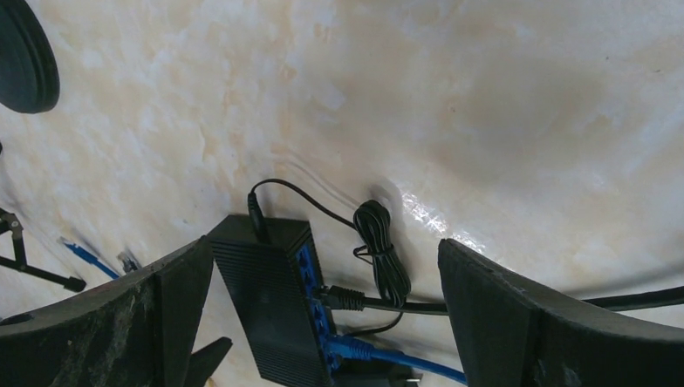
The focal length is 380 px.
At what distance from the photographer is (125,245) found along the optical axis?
14.40 inches

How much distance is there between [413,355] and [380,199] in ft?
0.39

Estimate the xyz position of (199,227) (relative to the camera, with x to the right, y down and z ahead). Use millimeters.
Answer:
(-112, 26, 293)

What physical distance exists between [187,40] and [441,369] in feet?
0.81

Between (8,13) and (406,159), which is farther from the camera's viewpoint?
(8,13)

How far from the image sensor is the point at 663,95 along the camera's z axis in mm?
130

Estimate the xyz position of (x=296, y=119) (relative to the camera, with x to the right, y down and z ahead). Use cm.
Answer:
(-2.5, -4.0, 20.4)

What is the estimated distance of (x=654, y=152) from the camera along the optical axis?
0.14 m

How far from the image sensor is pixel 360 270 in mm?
236

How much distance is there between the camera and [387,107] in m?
0.18

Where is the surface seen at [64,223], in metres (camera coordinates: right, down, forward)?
(-0.309, 0.033, 0.409)

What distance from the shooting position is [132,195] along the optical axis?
317mm

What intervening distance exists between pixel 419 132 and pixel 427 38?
0.135 feet

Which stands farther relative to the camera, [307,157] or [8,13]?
[8,13]

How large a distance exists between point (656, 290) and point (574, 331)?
0.13 m

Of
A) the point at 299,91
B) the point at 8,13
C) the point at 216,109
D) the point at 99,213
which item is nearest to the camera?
the point at 299,91

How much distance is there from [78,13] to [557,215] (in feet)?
1.00

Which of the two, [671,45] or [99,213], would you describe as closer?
[671,45]

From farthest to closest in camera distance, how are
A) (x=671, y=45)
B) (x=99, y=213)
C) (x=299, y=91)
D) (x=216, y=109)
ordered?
(x=99, y=213)
(x=216, y=109)
(x=299, y=91)
(x=671, y=45)

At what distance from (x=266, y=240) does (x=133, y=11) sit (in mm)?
158

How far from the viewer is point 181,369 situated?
116 millimetres

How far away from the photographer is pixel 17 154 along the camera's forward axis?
382 millimetres

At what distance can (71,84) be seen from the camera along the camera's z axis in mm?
281
